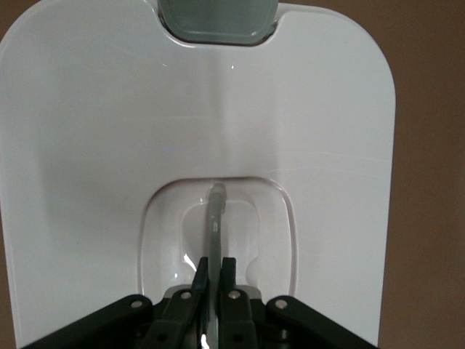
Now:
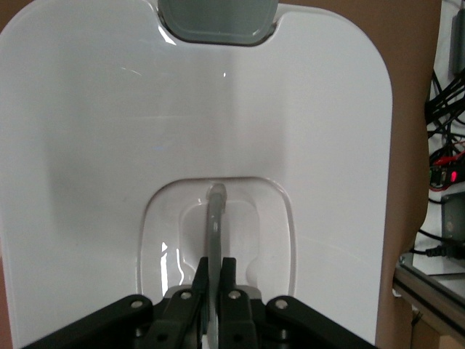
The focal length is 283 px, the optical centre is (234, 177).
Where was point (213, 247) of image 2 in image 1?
moved
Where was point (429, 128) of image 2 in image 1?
out of view
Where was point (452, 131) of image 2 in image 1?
out of view
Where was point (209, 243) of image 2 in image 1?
moved
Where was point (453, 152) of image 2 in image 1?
out of view
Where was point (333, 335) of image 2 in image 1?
on the gripper
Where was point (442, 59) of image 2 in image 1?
out of view
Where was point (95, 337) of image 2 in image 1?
on the gripper
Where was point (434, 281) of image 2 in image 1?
out of view
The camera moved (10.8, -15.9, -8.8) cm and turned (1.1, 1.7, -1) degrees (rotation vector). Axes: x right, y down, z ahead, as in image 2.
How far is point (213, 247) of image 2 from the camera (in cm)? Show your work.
Same point in image 1: it moved, so can't triangulate
Depth: about 14.9 cm
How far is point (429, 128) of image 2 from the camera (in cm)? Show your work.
Same point in image 1: out of view, so can't triangulate
Depth: about 46.8 cm
